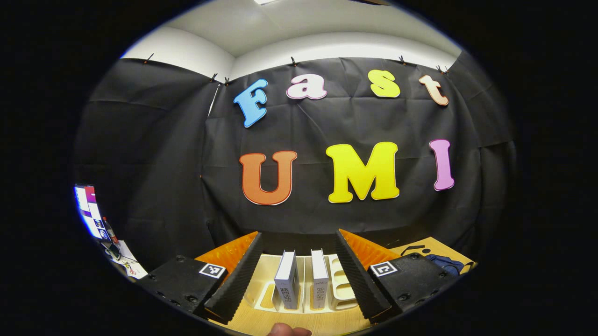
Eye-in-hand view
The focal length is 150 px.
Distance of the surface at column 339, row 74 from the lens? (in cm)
63.9 cm
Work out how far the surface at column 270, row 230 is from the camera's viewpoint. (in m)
0.630 m
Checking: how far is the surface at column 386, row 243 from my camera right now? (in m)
0.549 m
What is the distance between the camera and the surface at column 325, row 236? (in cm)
59.2 cm
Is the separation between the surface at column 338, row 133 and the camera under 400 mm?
No
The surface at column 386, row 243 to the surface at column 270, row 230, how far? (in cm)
57.3 cm
